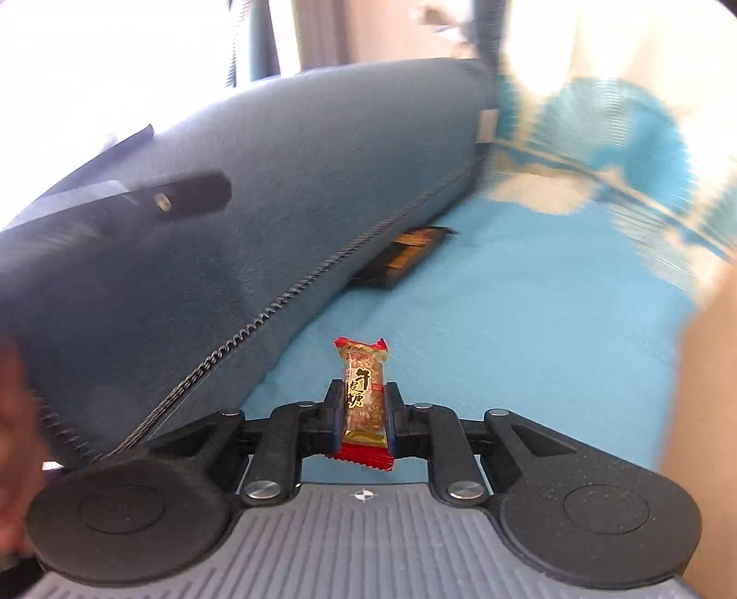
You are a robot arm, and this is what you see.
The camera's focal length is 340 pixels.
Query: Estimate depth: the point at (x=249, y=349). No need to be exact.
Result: 23 cm.
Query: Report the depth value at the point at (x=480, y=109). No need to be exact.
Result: 39 cm.
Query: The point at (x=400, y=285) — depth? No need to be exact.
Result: 31 cm.
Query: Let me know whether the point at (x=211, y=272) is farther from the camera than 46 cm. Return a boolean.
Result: False
